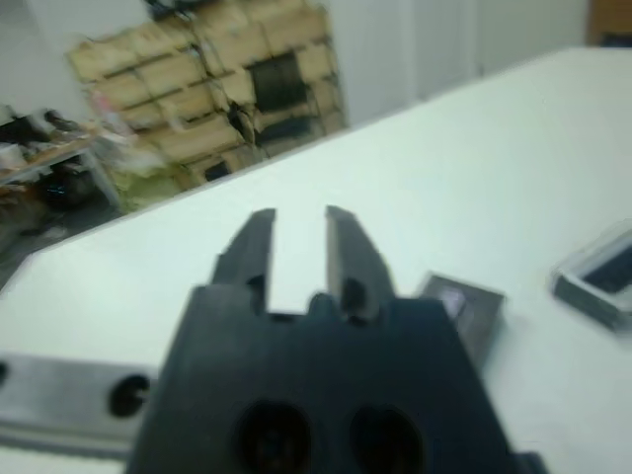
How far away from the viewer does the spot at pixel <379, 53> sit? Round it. The spot at pixel <379, 53> sits about 2.4m away.
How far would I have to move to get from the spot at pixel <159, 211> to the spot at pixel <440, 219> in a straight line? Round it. Best guess: 0.5m.
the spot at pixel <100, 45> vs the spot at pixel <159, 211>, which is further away It would be the spot at pixel <100, 45>.
